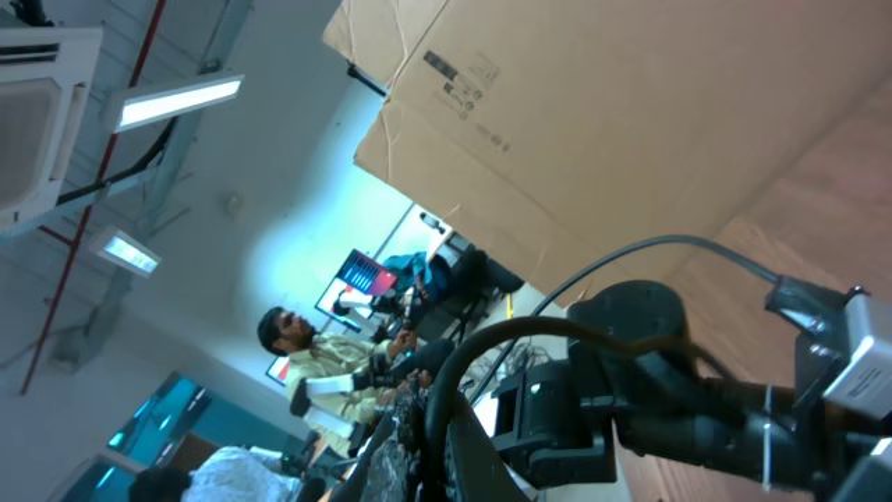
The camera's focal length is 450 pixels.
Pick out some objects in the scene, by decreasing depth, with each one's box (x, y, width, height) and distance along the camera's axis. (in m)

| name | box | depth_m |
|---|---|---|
| fluorescent ceiling light | [91, 226, 69, 51] | 3.232 |
| computer monitor | [315, 250, 82, 82] | 3.137 |
| fluorescent ceiling light | [105, 73, 139, 59] | 2.362 |
| white air conditioner | [0, 28, 102, 202] | 1.693 |
| brown cardboard box | [325, 0, 567, 291] | 0.831 |

